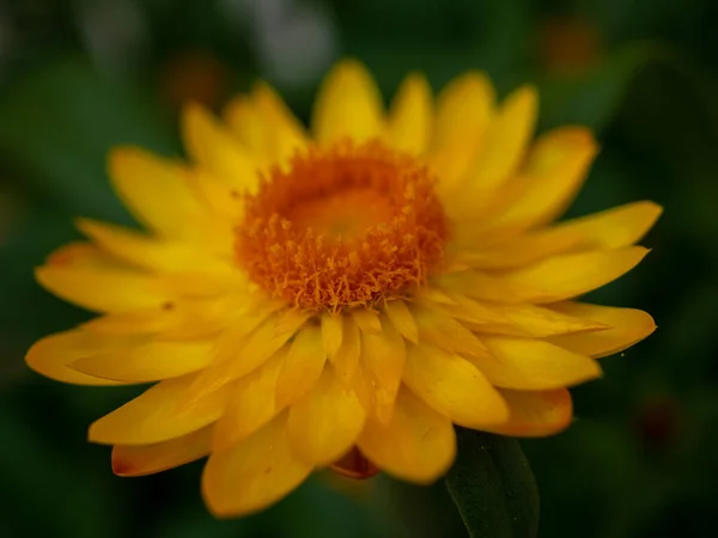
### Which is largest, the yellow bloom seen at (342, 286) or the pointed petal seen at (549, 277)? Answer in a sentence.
my pick is the yellow bloom

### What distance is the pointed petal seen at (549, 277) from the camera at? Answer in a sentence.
I'd say 12.6 centimeters.

